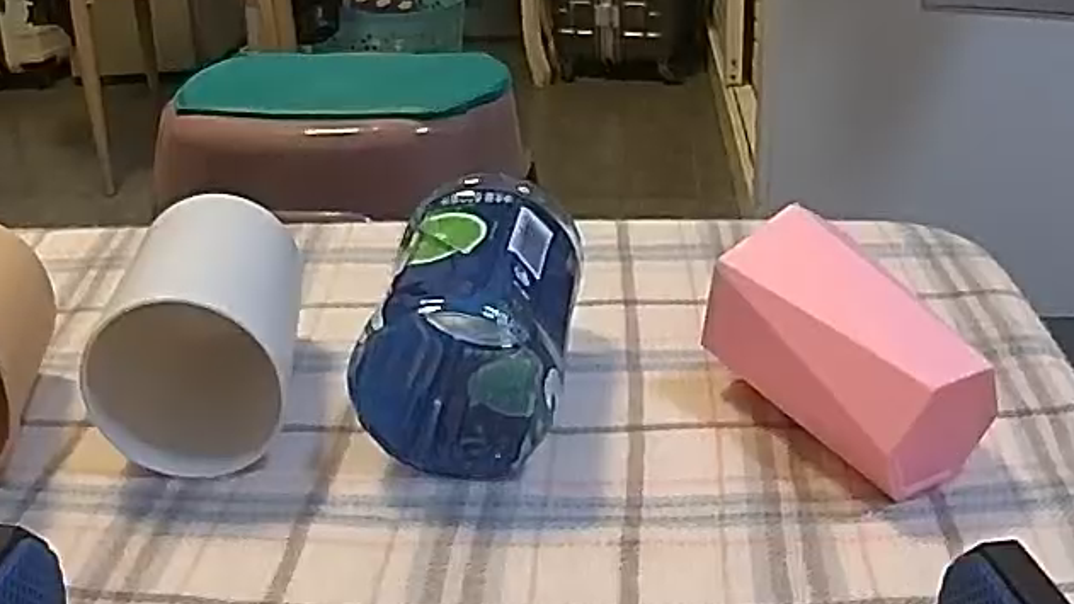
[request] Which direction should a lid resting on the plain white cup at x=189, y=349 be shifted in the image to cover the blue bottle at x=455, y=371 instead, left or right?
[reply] Right
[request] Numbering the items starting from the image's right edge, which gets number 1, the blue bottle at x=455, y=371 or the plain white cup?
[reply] The blue bottle
